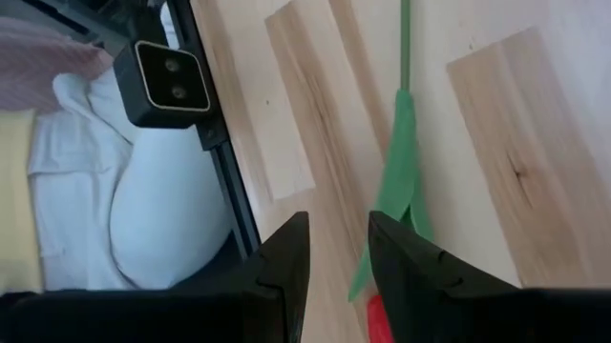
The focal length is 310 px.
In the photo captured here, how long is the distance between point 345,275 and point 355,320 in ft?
0.092

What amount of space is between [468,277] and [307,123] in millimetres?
146

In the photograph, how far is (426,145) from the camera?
0.158 m

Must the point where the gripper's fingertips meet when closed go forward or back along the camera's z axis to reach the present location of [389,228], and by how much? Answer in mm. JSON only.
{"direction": "back", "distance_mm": 20}

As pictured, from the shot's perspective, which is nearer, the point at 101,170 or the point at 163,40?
the point at 163,40

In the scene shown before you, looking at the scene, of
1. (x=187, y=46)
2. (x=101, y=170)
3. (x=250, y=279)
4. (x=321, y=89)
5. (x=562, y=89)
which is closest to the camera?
(x=250, y=279)

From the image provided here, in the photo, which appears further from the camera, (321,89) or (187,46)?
(187,46)

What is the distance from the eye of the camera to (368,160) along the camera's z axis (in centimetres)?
17.6

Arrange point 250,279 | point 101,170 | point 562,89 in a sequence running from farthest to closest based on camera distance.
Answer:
point 101,170
point 562,89
point 250,279

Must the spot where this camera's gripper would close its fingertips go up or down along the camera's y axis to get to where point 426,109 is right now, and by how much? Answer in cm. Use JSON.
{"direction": "up", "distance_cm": 5.1}

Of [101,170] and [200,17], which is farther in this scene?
[101,170]

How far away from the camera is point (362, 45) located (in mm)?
171

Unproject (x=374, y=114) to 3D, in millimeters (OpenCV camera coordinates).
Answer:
(36, -33, 171)

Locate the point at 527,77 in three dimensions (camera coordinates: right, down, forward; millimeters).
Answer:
(96, -42, 134)

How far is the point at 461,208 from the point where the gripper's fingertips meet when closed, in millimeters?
78

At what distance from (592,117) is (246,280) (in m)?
0.149

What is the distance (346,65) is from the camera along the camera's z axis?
17.7 cm

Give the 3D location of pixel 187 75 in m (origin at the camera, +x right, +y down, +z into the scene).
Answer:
(-0.077, -0.062, 0.195)

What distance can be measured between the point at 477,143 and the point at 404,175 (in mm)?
37

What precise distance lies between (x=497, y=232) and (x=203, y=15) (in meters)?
0.241

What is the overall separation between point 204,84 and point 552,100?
191 mm

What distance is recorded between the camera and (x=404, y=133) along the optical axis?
158mm

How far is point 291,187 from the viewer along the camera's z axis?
0.205 metres

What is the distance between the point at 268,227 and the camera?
217 mm

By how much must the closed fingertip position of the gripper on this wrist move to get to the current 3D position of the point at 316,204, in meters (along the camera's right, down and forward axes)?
(-0.006, 0.001, 0.087)

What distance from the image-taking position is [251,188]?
222 mm

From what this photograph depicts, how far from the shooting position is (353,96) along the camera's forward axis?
0.578 feet
